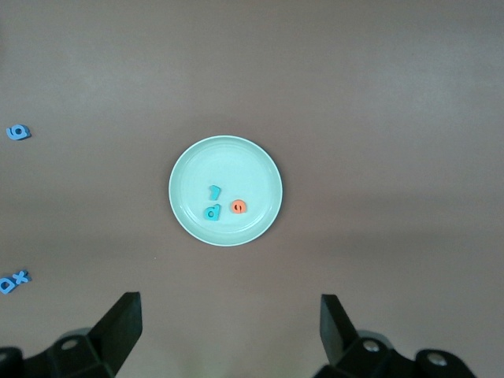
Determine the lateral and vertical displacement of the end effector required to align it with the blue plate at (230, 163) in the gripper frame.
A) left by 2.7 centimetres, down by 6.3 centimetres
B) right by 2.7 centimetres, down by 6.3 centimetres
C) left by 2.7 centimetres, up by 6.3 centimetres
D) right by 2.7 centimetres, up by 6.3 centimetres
C)
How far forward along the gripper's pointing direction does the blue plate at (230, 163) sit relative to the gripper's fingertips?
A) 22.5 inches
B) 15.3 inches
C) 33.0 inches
B)
